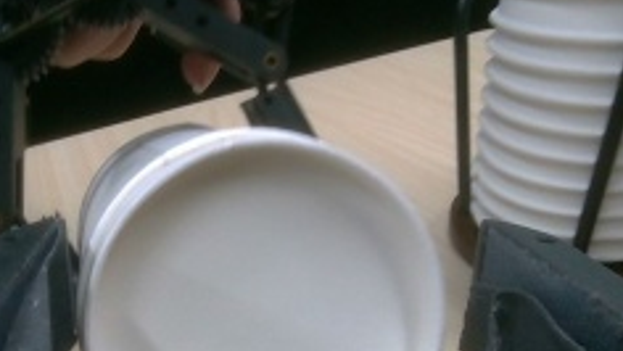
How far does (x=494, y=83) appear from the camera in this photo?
27.2 centimetres

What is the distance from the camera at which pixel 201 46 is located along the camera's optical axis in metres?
0.167

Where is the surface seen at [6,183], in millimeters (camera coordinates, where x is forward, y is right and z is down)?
(149, -85, 2)

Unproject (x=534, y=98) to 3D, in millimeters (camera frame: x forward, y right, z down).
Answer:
(254, 89, -31)

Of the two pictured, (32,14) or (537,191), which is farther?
(537,191)

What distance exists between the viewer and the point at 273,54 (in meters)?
0.167

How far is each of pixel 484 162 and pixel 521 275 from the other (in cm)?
21.0

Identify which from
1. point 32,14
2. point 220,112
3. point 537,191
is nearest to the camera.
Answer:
point 32,14

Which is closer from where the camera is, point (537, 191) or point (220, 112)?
point (537, 191)

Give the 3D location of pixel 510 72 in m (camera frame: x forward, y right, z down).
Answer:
(0.264, 0.083, -0.043)

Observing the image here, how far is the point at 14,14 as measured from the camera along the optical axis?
0.453 ft

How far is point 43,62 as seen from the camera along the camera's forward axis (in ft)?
0.505

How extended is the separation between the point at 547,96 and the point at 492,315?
0.176m

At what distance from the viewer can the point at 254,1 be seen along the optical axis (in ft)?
0.547

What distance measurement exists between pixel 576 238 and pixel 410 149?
16.8cm

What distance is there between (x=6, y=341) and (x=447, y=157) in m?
0.364

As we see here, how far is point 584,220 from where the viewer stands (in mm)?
258

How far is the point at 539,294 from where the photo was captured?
0.086 m

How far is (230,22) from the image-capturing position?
6.36 inches

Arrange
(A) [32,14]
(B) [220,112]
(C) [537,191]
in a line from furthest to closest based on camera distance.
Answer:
1. (B) [220,112]
2. (C) [537,191]
3. (A) [32,14]

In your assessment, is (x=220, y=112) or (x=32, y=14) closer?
(x=32, y=14)

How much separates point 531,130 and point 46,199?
311 millimetres

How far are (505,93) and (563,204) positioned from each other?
0.054 metres
